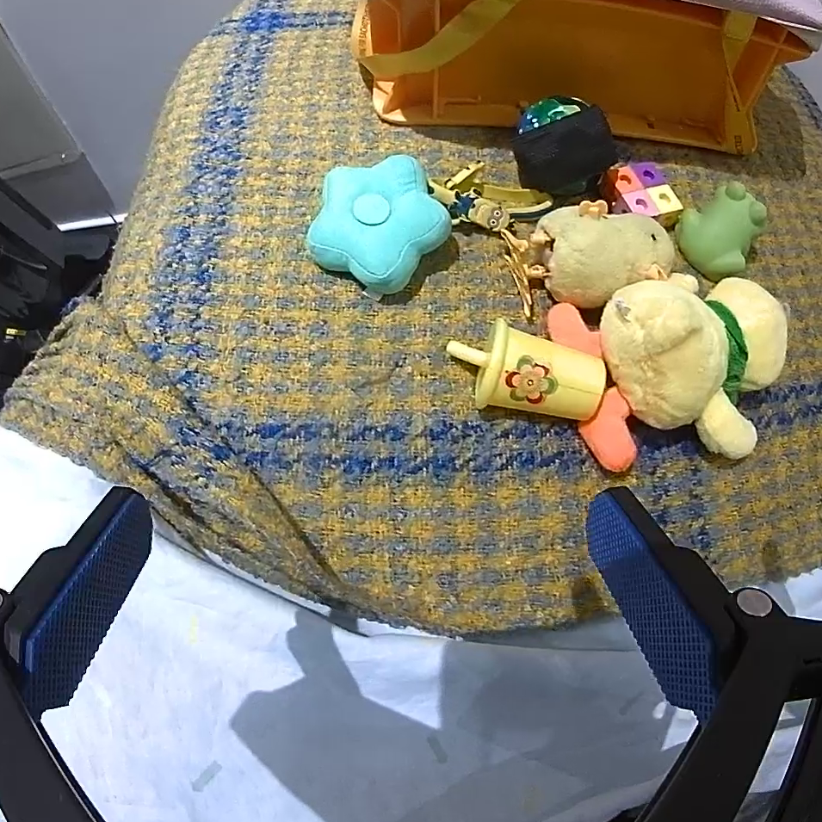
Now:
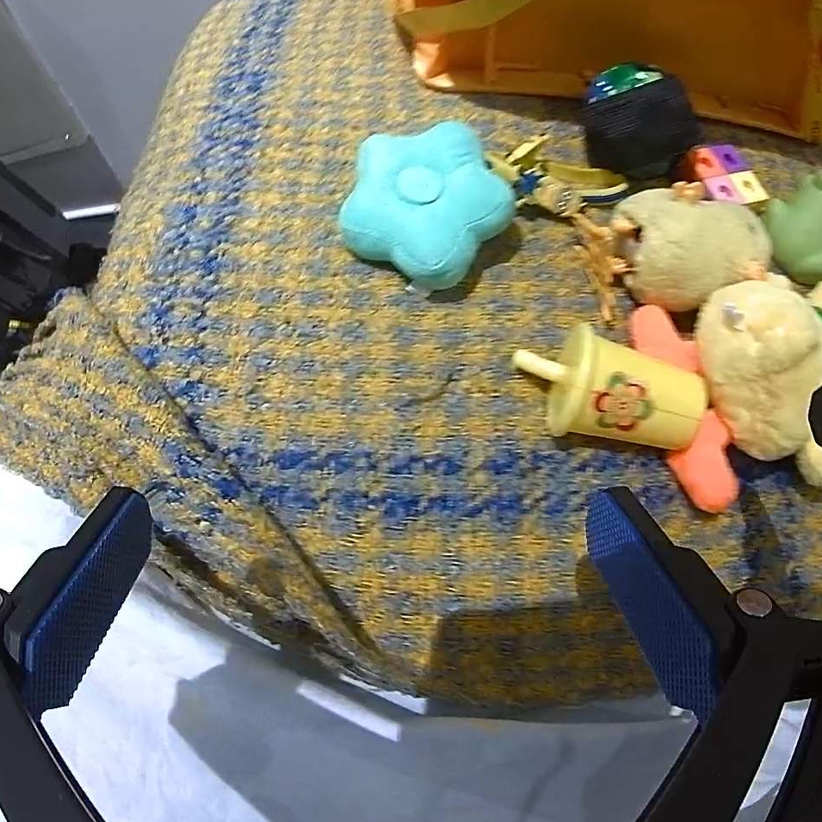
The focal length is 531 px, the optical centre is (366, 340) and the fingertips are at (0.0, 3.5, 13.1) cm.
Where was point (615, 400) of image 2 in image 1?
[523, 378]
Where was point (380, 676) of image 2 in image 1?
[341, 601]
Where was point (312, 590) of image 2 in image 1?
[286, 528]
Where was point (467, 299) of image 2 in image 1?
[412, 301]
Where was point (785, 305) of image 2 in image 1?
[665, 299]
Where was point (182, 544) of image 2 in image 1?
[183, 496]
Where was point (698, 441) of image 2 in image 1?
[601, 413]
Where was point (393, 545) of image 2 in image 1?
[351, 496]
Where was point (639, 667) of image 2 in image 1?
[559, 602]
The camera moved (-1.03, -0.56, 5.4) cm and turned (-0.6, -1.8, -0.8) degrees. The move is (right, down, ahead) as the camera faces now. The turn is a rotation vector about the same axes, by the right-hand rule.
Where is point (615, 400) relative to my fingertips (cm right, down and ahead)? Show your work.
In image 1: (523, 378)
Lens distortion: too large to triangulate
Estimated depth ~ 16.7 cm
Right of the camera ~ 8.6 cm
Down from the camera ~ 2.1 cm
From the fingertips = (right, down, depth) - fingertips = (8.6, 2.1, 16.7) - (0.0, 3.5, 13.1) = (8.6, -1.4, 3.6) cm
Would closing now pinch that exact spot? no
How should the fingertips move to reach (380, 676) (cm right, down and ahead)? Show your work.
In image 1: (341, 601)
Lens distortion: too large to triangulate
Estimated depth ~ 14.5 cm
Right of the camera ~ 0.4 cm
Down from the camera ~ 10.7 cm
From the fingertips = (right, down, depth) - fingertips = (0.4, 10.7, 14.5) - (0.0, 3.5, 13.1) = (0.4, 7.2, 1.4) cm
Would closing now pinch that exact spot? no
